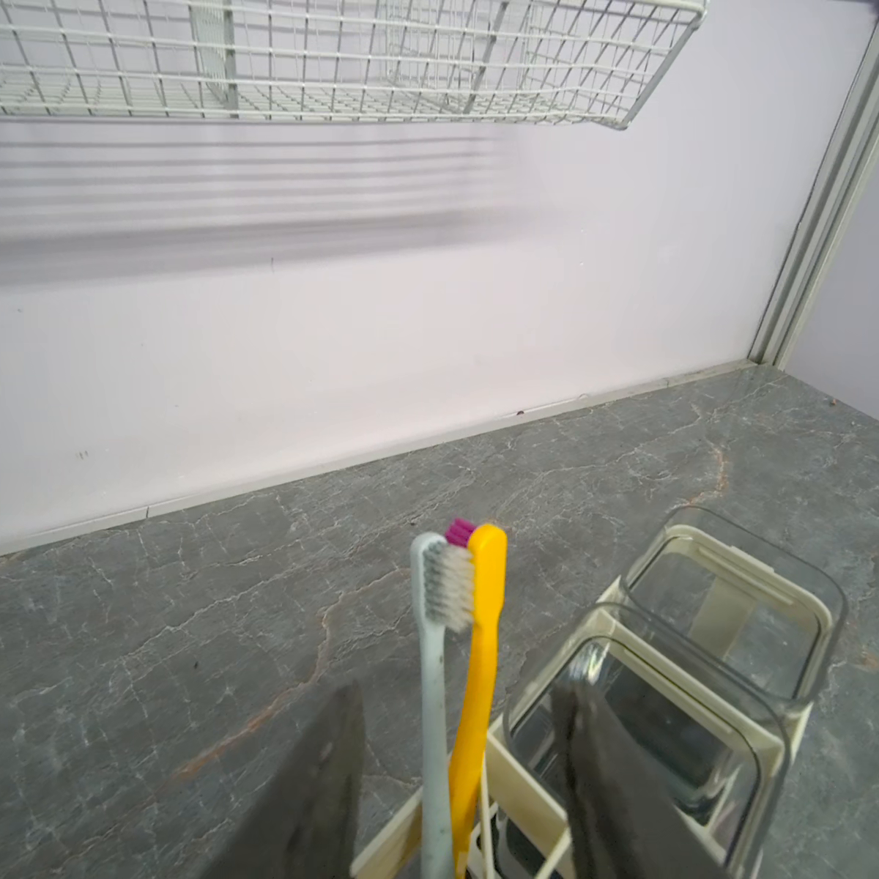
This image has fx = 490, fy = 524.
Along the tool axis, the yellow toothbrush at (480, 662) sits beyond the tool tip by 32 mm.
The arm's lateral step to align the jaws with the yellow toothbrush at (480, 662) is 8 mm right.
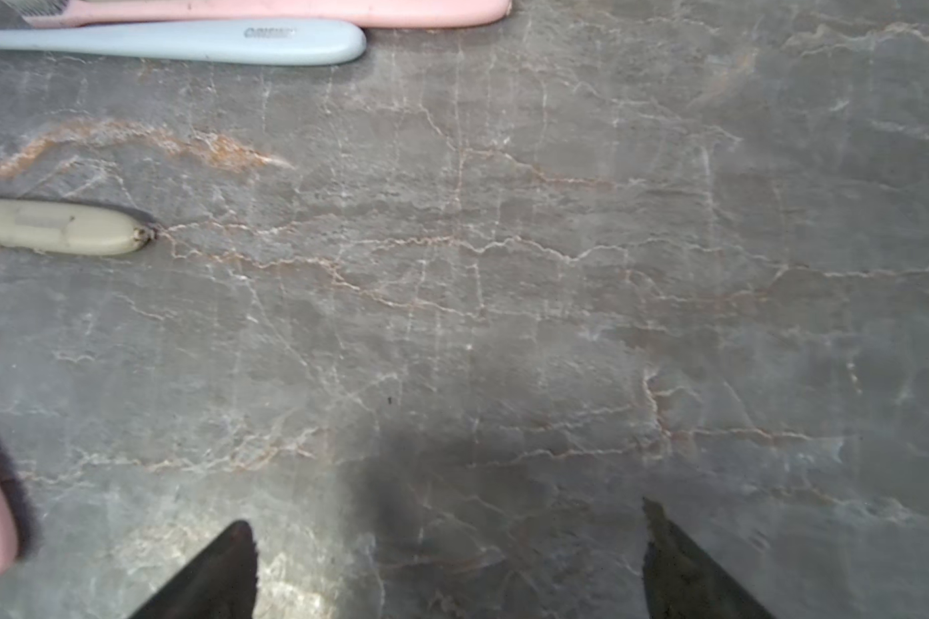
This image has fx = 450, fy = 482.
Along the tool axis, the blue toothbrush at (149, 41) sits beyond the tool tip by 117 mm.
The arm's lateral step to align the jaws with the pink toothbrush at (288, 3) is 56 mm left.
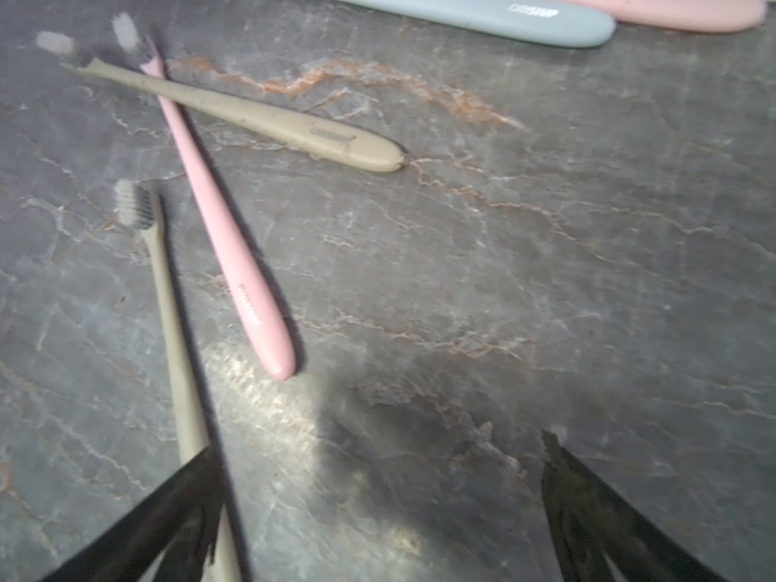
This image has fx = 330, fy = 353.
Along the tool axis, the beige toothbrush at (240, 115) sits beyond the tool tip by 99 mm.
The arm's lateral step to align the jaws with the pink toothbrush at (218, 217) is 73 mm left.
